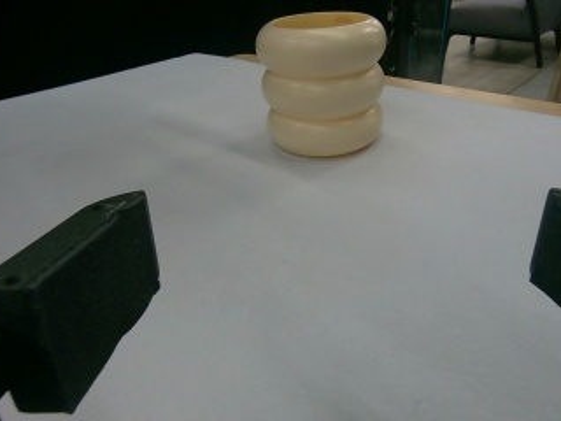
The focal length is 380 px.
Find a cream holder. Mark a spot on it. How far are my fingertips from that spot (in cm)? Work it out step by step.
Where the fingertips would meet: at (346, 232), depth ≈ 11.2 cm
Cream holder: at (318, 48), depth ≈ 26.6 cm
Ahead = object depth − fingertip depth = 26.6 − 11.2 = 15.4 cm
Right of the fingertips ≈ -0.8 cm
Down from the fingertips ≈ -12.0 cm
Total distance = √(ahead² + right² + down²) = √(15.4² + (-0.8)² + (-12.0)²) = 19.5 cm
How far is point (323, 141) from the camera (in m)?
0.30
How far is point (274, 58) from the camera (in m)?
0.28
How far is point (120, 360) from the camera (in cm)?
16.9
